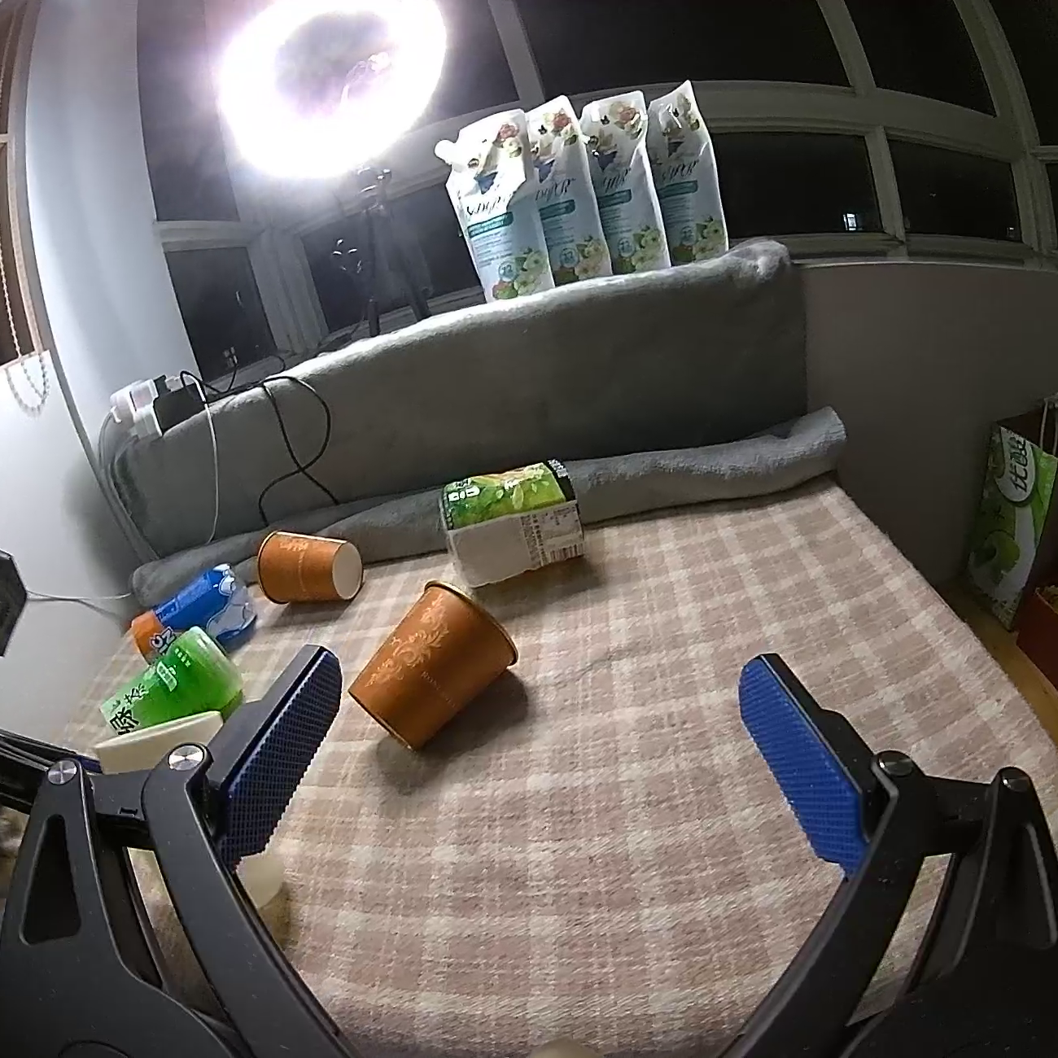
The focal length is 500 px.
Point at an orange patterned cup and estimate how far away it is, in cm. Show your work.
Position in the image: (448, 648)
Opposite edges: (393, 631), (470, 700)
Span in pixels = sqrt((470 - 393)**2 + (700 - 631)**2) = 103 px
Actual span ~ 5.7 cm
Depth = focal length * actual span / span in pixels = 500 * 5.7 / 103 = 27.7 cm
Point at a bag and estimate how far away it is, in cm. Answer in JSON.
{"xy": [489, 185], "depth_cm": 45.4}
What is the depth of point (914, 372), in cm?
39.2
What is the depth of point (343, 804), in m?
0.23
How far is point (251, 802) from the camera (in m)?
0.07
